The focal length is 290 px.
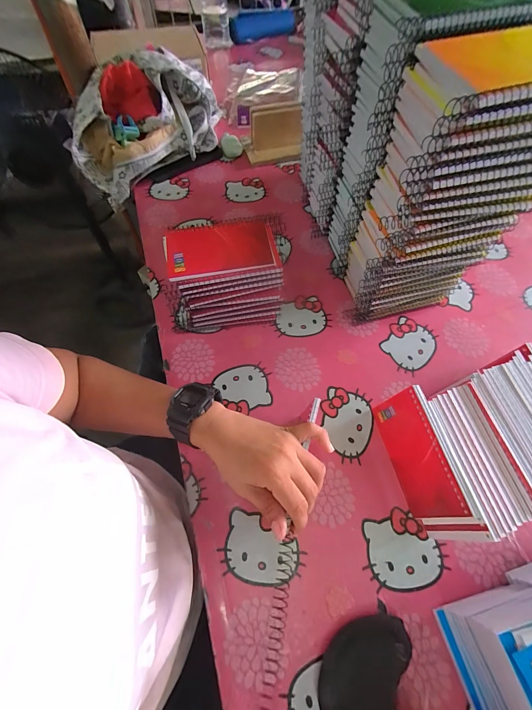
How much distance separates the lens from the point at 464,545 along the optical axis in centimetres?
32.3

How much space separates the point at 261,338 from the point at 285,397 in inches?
3.89

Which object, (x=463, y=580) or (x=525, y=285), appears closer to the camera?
(x=463, y=580)

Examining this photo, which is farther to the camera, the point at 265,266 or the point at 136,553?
the point at 265,266

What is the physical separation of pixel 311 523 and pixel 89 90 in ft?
2.658

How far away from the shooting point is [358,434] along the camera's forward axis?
1.223 ft

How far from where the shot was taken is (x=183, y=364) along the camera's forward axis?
0.413 meters

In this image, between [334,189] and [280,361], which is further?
[334,189]

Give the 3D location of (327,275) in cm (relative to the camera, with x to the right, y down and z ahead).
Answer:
(10.4, -13.3, 49.2)

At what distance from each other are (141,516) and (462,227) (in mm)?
418

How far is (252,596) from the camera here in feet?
0.977

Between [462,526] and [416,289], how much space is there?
0.931 ft

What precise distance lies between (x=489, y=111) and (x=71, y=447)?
38.7cm

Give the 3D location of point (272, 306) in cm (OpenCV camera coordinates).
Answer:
(1.0, -7.0, 42.3)

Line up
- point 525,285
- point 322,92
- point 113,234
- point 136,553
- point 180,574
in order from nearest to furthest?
point 136,553
point 180,574
point 322,92
point 525,285
point 113,234

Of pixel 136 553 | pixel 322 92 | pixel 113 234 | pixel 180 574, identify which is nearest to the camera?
pixel 136 553

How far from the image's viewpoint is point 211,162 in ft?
2.055

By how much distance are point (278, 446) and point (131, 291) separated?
1357 millimetres

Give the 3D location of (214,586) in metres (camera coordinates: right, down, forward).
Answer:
(-0.054, 0.243, 0.301)

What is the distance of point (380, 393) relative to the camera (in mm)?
398

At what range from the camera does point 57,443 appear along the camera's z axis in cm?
21.0

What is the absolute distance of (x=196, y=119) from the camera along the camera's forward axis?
0.605 m

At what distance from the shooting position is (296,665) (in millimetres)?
273
